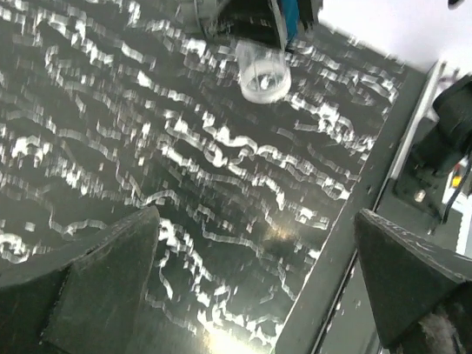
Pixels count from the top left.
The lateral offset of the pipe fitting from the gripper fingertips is 0.044 metres left.
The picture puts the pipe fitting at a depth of 0.295 metres.
